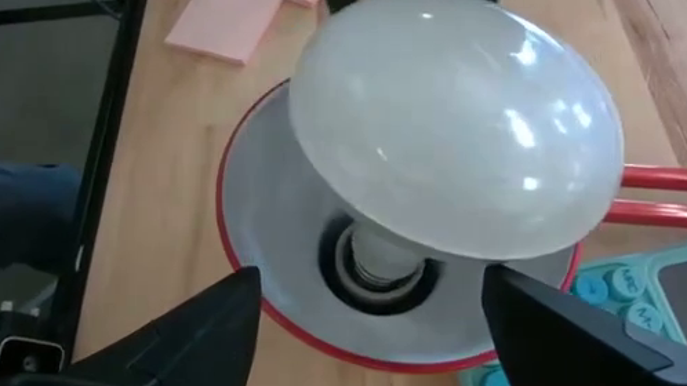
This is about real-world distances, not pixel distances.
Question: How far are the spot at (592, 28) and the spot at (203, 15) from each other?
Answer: Around 31.3cm

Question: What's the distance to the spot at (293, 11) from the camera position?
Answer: Around 38.2cm

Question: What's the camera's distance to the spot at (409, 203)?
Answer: Around 10.3cm

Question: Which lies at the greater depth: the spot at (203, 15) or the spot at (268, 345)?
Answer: The spot at (203, 15)

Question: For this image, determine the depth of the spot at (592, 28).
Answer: Around 34.1cm

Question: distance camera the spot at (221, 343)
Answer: Around 7.5cm

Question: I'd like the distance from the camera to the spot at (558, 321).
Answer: Around 7.8cm

